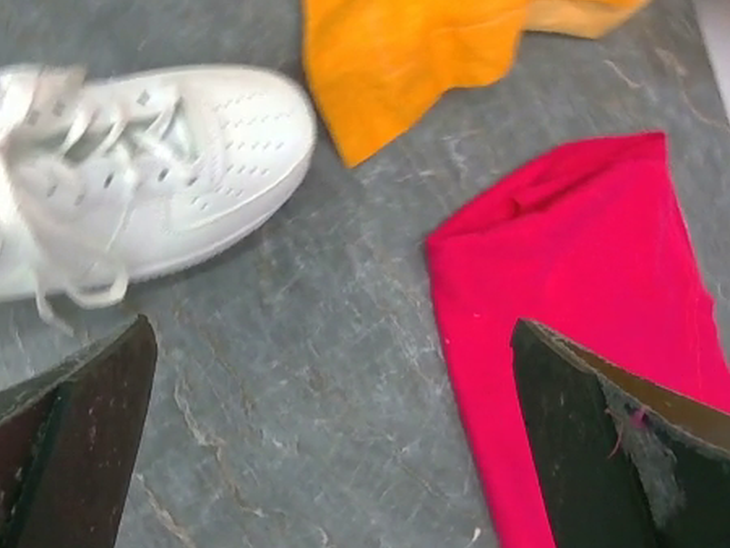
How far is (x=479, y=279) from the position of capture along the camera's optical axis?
408 millimetres

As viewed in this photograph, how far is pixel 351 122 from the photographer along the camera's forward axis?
39.0cm

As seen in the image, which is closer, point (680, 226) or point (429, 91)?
point (429, 91)

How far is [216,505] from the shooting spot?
1.135 feet

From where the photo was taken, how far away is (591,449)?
10.7 cm

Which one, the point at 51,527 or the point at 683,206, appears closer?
the point at 51,527

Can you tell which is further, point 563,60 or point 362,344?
point 563,60

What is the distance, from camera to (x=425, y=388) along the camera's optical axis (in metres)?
0.410

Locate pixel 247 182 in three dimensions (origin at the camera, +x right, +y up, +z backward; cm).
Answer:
(-5.8, 4.5, -31.0)

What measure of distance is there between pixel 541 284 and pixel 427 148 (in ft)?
0.394

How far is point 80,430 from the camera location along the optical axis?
105 mm

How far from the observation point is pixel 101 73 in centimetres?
33.3

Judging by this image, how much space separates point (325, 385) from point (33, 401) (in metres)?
0.289

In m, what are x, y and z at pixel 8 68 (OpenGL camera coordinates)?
(-0.183, 0.105, -0.313)

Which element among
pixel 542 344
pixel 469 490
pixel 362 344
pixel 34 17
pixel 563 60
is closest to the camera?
pixel 542 344

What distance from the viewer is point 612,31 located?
512 mm

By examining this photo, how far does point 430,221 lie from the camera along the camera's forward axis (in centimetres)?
42.1

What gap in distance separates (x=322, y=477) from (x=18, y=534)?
301mm

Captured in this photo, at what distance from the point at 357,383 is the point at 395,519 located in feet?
0.285

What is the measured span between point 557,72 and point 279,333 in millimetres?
295

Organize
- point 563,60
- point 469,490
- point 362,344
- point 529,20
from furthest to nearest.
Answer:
point 563,60 > point 529,20 > point 469,490 > point 362,344

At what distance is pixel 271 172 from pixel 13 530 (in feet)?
0.817

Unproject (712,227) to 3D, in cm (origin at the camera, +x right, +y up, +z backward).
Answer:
(29.7, 4.0, -54.9)
